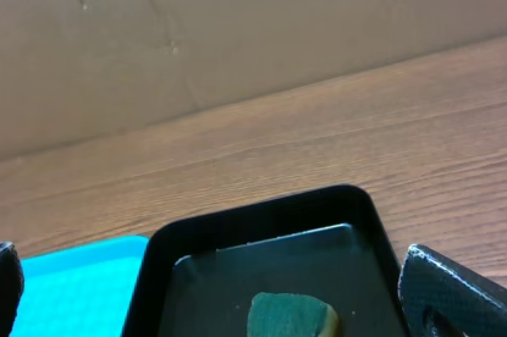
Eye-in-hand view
The black tray at pixel 301,243 vs the green sponge at pixel 290,316, closer to tool tip? the green sponge
